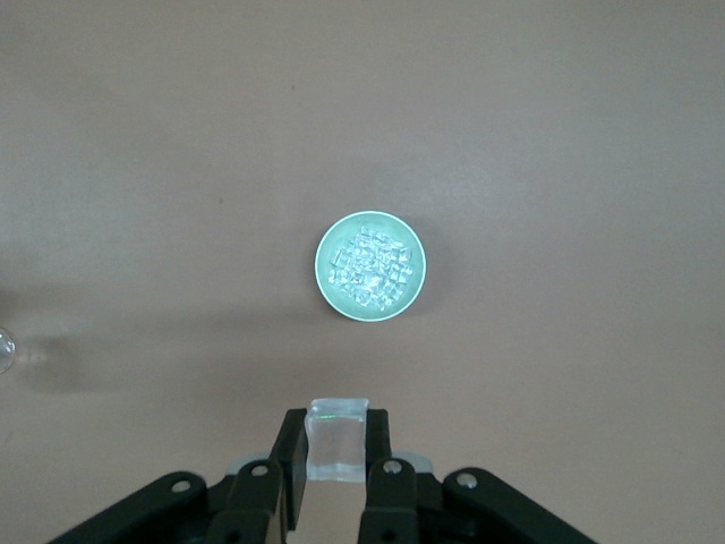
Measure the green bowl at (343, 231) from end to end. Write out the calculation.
Real size ≈ 13.7 cm
Edge pixels: (370, 211), (370, 321)
Size in pixels = 321 - 211 = 110 px
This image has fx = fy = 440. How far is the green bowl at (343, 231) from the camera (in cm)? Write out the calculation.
Depth = focal length · real size / size in pixels = 440 · 13.7 / 110 = 54.8 cm
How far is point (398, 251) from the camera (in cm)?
56.2
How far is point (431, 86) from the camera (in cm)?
56.8
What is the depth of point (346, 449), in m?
0.150
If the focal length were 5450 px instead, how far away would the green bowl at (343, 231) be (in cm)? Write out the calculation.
Depth = focal length · real size / size in pixels = 5450 · 13.7 / 110 = 678.8 cm
